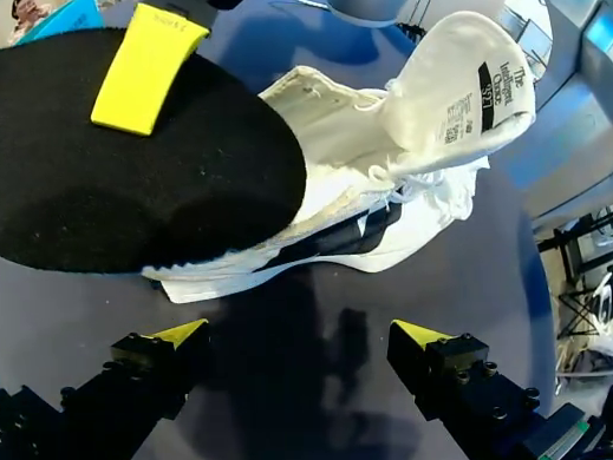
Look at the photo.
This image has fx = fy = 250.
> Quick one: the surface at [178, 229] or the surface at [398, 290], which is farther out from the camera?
the surface at [398, 290]
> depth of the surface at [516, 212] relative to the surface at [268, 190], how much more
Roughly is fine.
approx. 16 cm
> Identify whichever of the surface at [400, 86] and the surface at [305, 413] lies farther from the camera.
the surface at [305, 413]
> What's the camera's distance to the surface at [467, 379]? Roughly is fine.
approx. 5 cm
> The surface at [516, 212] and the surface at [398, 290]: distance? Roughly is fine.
approx. 22 cm
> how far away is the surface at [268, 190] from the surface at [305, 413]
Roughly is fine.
approx. 17 cm
